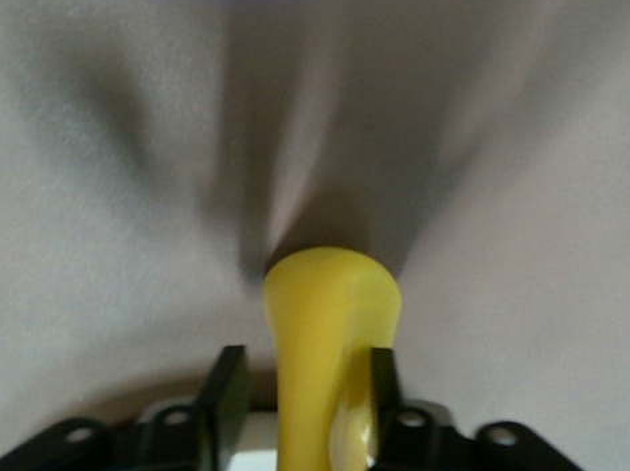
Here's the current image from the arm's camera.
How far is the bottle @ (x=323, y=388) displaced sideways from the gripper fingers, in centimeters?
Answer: right 0.4 cm
